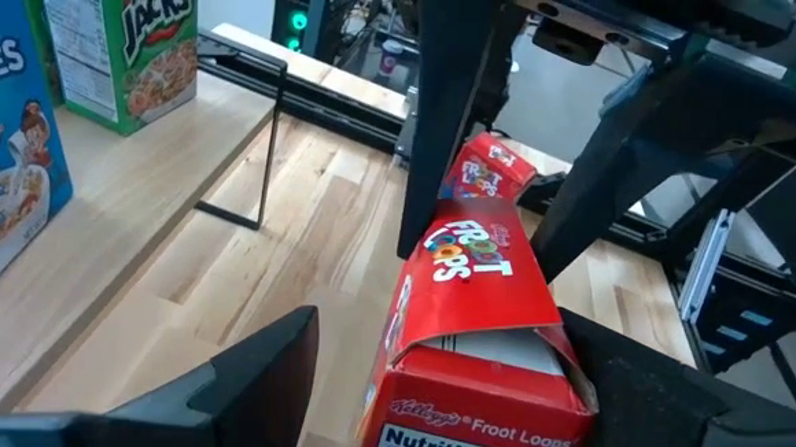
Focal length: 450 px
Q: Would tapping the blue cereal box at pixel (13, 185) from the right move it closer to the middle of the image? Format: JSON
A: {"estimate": "no"}
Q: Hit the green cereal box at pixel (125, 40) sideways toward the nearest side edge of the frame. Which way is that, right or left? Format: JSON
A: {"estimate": "left"}
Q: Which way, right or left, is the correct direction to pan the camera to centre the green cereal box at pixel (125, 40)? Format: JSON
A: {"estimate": "left"}
